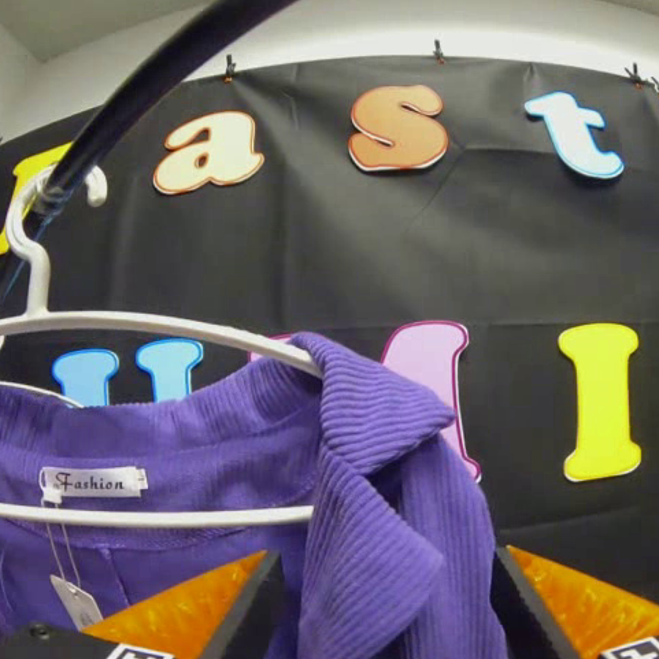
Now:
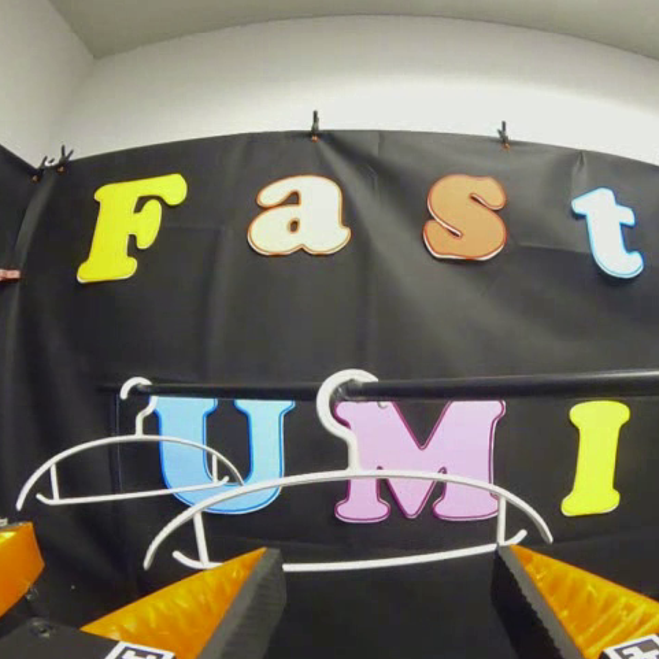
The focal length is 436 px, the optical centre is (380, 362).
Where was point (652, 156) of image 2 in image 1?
[614, 69]
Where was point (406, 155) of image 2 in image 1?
[327, 78]
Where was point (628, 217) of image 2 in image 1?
[594, 119]
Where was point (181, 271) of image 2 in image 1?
[87, 225]
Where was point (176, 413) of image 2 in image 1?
[78, 378]
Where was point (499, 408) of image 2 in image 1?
[460, 338]
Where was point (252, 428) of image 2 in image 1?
[157, 387]
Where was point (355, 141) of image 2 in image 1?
[271, 75]
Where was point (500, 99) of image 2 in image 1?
[436, 31]
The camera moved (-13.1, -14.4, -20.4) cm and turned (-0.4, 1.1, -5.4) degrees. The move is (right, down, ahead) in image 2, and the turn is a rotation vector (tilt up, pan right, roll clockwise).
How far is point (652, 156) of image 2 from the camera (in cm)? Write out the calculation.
In image 1: (614, 69)
Lens distortion: too large to triangulate
Depth by eye ≈ 105.6 cm
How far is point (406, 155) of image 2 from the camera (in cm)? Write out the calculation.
In image 1: (327, 78)
Lens distortion: too large to triangulate
Depth by eye ≈ 97.7 cm
